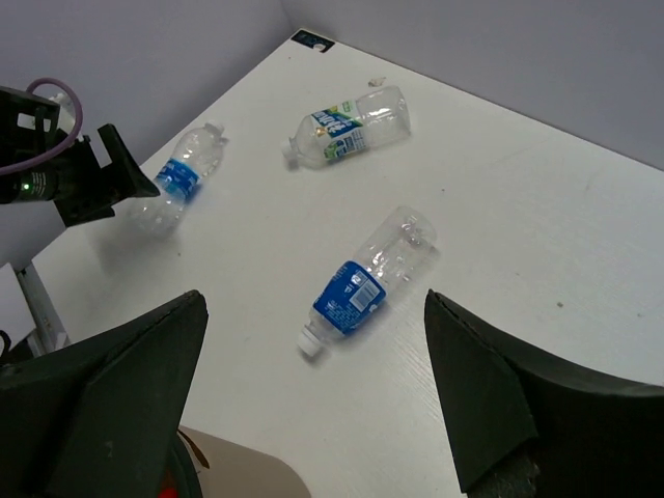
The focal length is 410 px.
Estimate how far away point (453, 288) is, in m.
0.49
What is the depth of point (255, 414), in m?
0.48
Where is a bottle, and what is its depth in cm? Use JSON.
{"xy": [388, 258], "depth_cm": 52.9}
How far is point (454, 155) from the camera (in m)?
0.58
